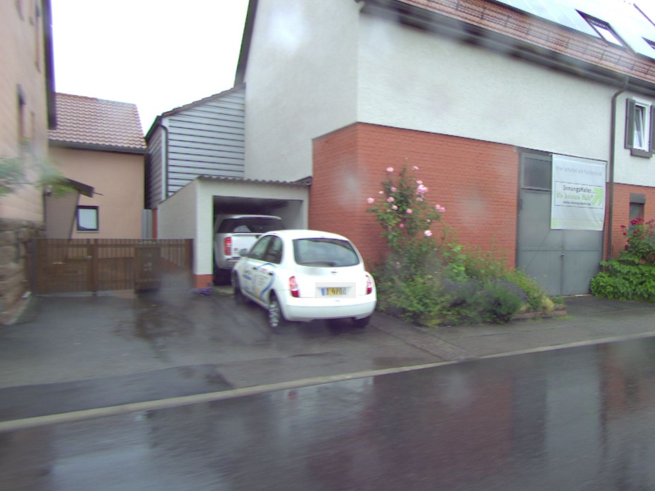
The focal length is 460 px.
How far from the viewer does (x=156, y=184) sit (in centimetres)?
1895

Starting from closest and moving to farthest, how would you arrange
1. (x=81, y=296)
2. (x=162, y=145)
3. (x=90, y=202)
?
(x=81, y=296), (x=162, y=145), (x=90, y=202)

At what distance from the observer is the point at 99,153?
711 inches

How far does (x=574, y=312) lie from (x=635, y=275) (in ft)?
14.4

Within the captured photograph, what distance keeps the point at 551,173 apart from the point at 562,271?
2663mm

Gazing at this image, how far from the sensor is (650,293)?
1222cm

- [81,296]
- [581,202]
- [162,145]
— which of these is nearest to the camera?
[81,296]

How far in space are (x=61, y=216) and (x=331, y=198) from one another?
7.58 metres

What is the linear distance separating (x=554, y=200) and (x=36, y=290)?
12.3 metres

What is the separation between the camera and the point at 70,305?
888cm

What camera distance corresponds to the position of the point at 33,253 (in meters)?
9.58

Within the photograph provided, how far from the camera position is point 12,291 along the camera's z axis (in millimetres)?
7792

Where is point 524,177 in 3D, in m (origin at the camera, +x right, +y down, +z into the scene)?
(5.13, -1.69, 11.73)

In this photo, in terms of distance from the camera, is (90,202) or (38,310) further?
(90,202)

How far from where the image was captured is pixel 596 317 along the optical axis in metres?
9.25

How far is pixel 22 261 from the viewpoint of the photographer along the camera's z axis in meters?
9.13

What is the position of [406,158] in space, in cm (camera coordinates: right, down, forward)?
(174, -184, 1006)

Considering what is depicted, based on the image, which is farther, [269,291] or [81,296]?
[81,296]

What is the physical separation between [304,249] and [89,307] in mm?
3989

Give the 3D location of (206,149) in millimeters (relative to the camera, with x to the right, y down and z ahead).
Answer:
(-4080, -3166, 16244)

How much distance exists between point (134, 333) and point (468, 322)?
705 centimetres

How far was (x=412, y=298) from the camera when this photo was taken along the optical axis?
777cm

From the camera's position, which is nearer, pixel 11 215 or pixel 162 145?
pixel 11 215
